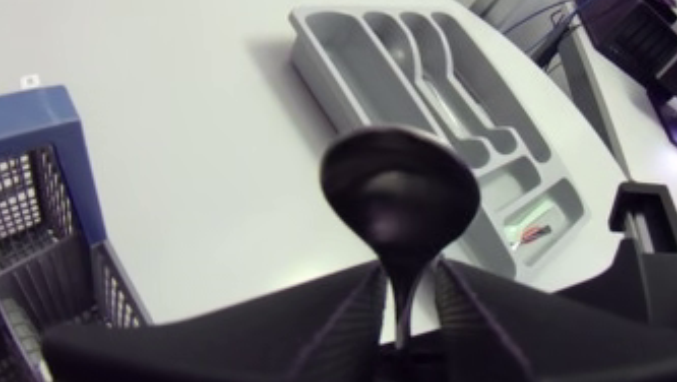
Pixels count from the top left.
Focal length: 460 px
Prompt: In the actual world, the spot at column 64, row 179 is how far from the spot at column 228, row 248 in centimetres? Format: JSON
Response: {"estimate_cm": 21.0}

Prompt: In the actual world, the spot at column 507, row 11 is how far from the spot at column 299, row 80 in centimetres? Format: JSON
Response: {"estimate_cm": 51.5}

Prompt: In the actual world, the spot at column 287, row 222 is how far from the spot at column 617, row 19 in centimetres? Format: JSON
Response: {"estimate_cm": 106.9}

Prompt: 30 centimetres — is the spot at column 64, row 179 closer than that to the camera? Format: JSON
Response: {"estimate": true}

